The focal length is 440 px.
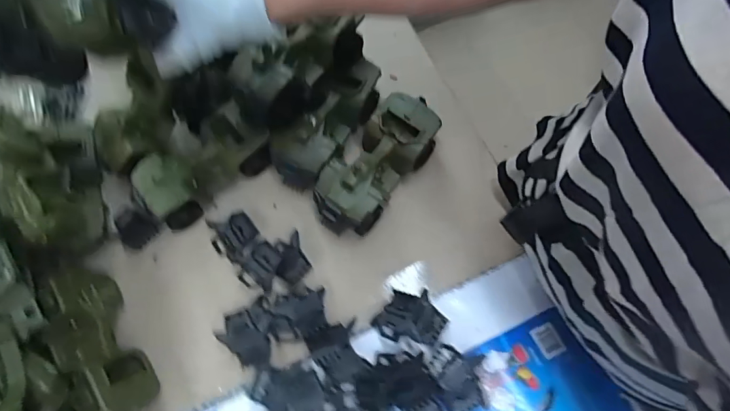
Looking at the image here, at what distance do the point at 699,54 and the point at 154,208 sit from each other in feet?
1.696

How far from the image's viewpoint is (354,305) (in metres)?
0.528

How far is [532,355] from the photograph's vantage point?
0.504 meters

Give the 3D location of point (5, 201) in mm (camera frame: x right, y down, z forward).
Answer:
(-376, -4, 459)

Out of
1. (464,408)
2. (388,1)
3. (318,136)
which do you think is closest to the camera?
(388,1)

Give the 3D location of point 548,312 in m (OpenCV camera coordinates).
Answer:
(0.219, 0.127, 0.523)

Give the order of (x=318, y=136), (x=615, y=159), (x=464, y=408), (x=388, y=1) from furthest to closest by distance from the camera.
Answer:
(x=318, y=136) > (x=464, y=408) > (x=388, y=1) > (x=615, y=159)

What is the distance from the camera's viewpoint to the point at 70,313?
481mm

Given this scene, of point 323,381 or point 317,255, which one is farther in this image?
point 317,255

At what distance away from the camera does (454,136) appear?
22.74 inches

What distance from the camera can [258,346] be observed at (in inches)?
19.22

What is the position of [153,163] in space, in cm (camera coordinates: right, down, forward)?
(-25.1, -5.0, 52.1)

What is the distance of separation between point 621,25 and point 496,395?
0.390m

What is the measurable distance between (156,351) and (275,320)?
154 mm

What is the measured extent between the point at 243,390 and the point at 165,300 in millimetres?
150

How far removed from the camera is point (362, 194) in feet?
1.660

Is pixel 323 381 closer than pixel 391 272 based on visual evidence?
Yes

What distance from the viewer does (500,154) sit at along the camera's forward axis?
1.380 metres

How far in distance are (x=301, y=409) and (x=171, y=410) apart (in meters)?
0.153

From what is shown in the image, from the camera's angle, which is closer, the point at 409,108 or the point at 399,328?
the point at 399,328

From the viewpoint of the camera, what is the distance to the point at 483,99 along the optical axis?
1.291 m

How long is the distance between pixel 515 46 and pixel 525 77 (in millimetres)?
108

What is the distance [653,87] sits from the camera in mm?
210
